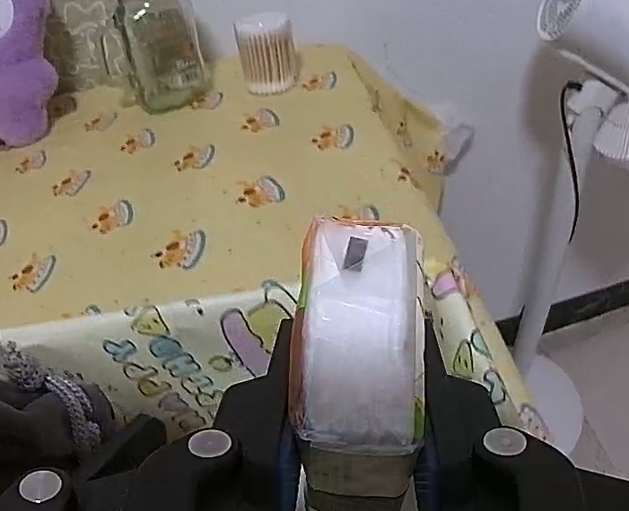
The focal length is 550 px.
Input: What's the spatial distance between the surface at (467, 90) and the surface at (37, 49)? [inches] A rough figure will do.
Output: 21 in
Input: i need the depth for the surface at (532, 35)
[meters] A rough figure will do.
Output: 0.66 m
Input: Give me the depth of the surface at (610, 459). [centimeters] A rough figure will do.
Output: 89 cm
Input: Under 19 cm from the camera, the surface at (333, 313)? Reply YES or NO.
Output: YES
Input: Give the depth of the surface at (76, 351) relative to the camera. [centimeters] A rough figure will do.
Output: 18 cm
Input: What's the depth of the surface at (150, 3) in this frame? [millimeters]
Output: 455 mm
